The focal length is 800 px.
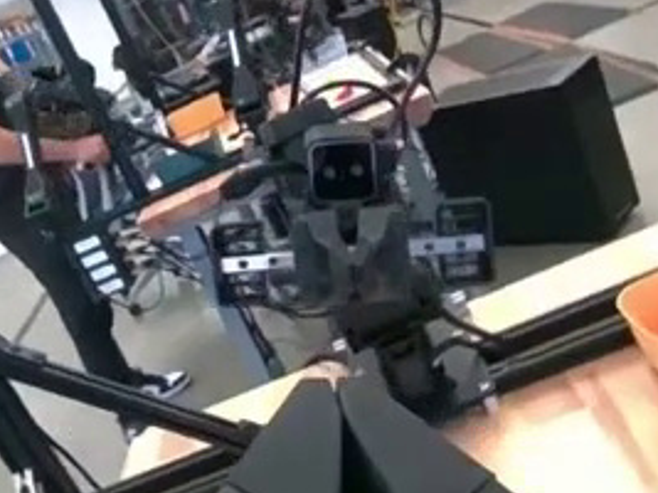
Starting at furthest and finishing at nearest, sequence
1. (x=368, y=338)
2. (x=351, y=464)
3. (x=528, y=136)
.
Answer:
(x=528, y=136), (x=368, y=338), (x=351, y=464)

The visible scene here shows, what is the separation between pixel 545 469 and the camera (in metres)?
0.605

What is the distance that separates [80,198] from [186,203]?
340 mm

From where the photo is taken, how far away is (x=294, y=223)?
0.559 meters

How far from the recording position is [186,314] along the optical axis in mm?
3376

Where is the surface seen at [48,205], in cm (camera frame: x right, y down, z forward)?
(-71.9, -10.4, 197.7)

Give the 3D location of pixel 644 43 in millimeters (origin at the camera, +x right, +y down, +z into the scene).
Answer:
(1644, -1066, 4342)

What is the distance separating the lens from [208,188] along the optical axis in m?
1.923

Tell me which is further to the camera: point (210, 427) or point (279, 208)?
point (210, 427)

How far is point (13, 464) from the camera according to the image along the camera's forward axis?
70.5 cm

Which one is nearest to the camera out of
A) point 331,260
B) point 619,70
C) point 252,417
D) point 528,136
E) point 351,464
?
point 351,464

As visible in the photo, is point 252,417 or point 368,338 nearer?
point 368,338

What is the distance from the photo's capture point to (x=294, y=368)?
2420mm

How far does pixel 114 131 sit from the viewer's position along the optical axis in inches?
79.86

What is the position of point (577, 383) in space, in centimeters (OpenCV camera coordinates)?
(20.8, 11.6, 68.5)

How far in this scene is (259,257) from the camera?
574 millimetres

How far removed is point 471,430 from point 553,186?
2.052m

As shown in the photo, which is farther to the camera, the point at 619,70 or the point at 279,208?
the point at 619,70

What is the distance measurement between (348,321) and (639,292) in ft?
0.778

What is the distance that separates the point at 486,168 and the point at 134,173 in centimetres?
122.3

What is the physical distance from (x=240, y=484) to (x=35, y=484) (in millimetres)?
718

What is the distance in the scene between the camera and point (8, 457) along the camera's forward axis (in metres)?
0.701

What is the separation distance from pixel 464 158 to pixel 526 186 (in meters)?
0.224
